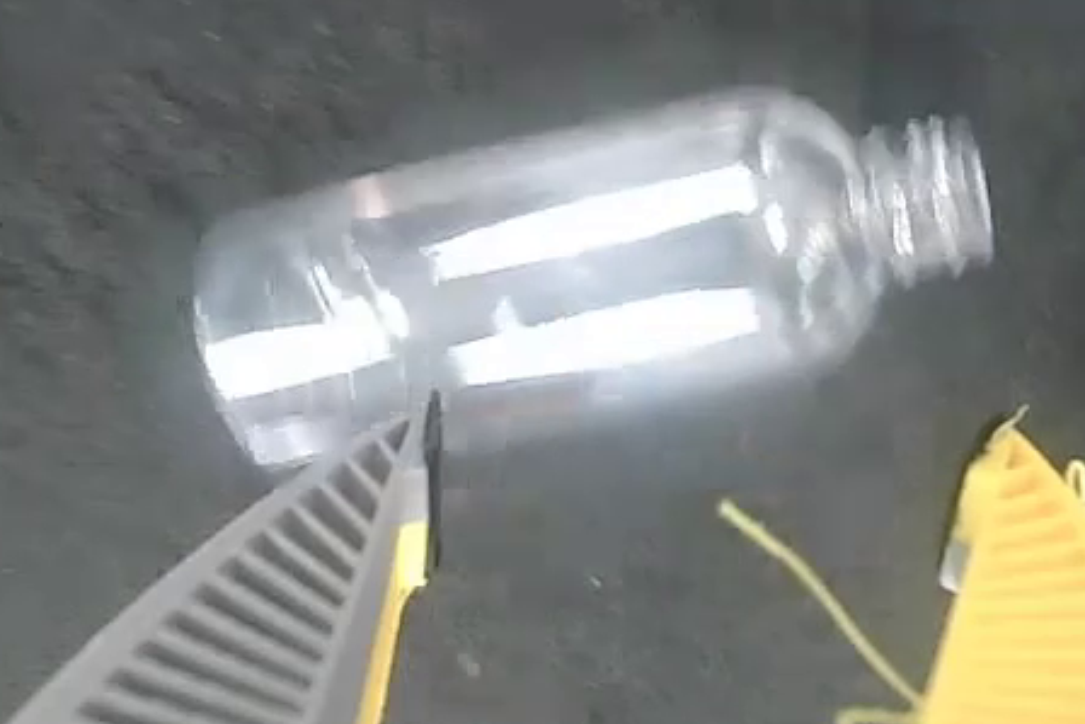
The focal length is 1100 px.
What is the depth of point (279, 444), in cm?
22.1
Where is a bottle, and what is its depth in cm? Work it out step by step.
Location: (560, 282)
Edges: (208, 362), (984, 184)
Size in the image = sqrt((984 - 208)^2 + (362 - 184)^2) = 796 px
Physical size ≈ 14.6 cm
Distance from the camera = focal length * physical size / size in the image = 1100 * 14.6 / 796 = 20.2 cm
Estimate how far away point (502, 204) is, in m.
0.193
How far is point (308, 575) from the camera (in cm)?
10.1
